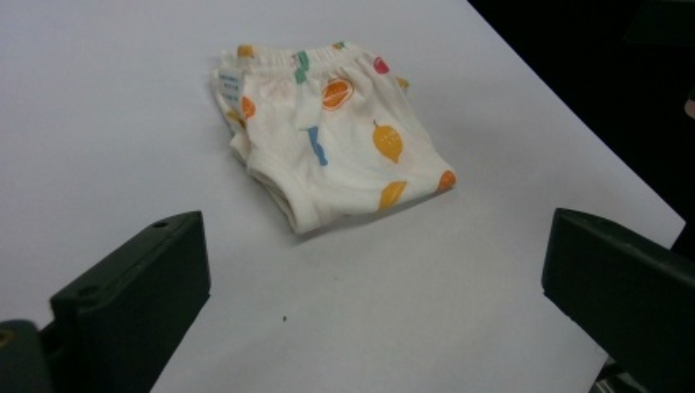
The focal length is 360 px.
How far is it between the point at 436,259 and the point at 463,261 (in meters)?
0.02

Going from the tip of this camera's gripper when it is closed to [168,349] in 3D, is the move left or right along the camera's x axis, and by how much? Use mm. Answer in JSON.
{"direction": "left", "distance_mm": 45}

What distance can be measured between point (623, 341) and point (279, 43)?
29.9 centimetres

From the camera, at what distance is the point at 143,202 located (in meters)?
0.18

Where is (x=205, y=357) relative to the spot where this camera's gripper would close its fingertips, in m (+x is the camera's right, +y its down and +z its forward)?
(-0.072, 0.064, 0.042)

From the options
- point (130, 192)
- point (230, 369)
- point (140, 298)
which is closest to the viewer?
point (140, 298)

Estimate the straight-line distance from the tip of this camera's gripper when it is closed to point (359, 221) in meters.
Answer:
0.12

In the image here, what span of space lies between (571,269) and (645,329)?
17 millimetres

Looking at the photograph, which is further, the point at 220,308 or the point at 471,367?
the point at 471,367

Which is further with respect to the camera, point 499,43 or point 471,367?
point 499,43

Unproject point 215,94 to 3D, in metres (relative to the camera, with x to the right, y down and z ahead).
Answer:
(-0.088, -0.069, 0.237)

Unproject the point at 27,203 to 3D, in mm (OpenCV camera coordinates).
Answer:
(-144, 3, 158)

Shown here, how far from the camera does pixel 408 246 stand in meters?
0.24

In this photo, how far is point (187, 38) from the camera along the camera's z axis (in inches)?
10.05

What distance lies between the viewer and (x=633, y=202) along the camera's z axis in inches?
16.73

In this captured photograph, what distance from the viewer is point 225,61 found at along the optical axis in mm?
249

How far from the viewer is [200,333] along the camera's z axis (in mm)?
160

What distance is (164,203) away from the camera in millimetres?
185

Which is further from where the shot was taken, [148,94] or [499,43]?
[499,43]

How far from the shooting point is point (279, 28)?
1.014ft

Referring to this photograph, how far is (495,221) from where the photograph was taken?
293 millimetres

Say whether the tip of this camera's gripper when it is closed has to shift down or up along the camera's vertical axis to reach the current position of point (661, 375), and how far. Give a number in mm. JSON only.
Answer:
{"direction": "down", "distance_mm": 25}

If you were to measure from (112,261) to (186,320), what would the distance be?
20mm

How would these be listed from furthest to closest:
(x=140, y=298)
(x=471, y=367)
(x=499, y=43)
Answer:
1. (x=499, y=43)
2. (x=471, y=367)
3. (x=140, y=298)

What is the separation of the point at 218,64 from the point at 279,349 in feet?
0.65

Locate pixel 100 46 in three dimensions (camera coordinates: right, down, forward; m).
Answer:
(-0.154, -0.094, 0.220)

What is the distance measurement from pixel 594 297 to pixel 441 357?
148 millimetres
